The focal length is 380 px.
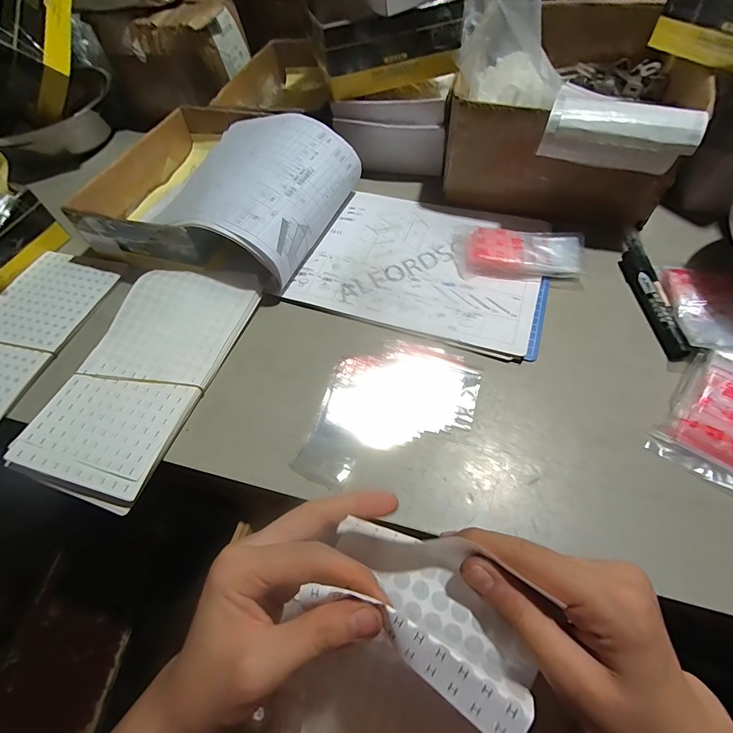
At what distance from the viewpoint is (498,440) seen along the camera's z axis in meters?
0.326

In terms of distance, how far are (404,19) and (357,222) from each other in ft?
0.759

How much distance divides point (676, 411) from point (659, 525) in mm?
102

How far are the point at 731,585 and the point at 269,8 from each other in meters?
0.948

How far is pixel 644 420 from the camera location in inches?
13.04

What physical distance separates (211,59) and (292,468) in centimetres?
63.4

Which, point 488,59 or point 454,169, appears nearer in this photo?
point 454,169

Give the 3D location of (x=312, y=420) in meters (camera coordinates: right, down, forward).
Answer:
(-0.048, 0.048, 0.341)

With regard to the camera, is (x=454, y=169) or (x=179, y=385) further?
(x=454, y=169)

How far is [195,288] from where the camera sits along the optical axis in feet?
1.377

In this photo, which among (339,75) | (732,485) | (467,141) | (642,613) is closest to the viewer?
(642,613)

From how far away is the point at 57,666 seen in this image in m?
0.502

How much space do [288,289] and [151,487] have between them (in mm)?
392

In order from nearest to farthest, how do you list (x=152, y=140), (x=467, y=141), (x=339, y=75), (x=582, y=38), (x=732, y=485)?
(x=732, y=485) < (x=467, y=141) < (x=339, y=75) < (x=152, y=140) < (x=582, y=38)

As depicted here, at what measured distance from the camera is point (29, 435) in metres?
0.338

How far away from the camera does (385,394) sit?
13.87 inches

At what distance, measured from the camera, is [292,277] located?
440 mm

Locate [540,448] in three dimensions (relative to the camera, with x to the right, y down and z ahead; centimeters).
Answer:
(14.6, 6.9, 32.2)

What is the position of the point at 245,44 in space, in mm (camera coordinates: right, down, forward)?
(-202, -535, 635)

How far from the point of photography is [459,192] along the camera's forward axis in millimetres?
490

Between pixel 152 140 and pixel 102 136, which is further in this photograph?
pixel 102 136

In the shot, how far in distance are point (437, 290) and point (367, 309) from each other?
81 millimetres

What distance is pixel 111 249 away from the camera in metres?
0.473
